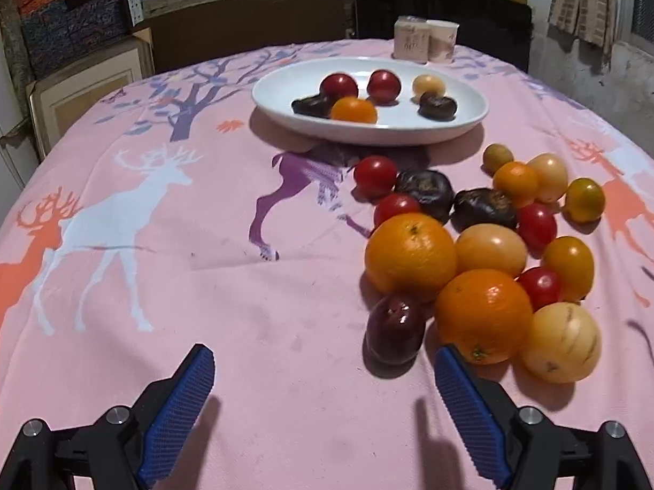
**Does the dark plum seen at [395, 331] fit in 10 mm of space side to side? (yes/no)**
No

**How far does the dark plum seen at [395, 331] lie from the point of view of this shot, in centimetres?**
Roughly 13.5 cm.

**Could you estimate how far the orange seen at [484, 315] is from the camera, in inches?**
4.7 in from the camera.

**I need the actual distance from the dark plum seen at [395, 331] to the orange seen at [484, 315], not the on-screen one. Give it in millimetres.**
Around 38 mm.

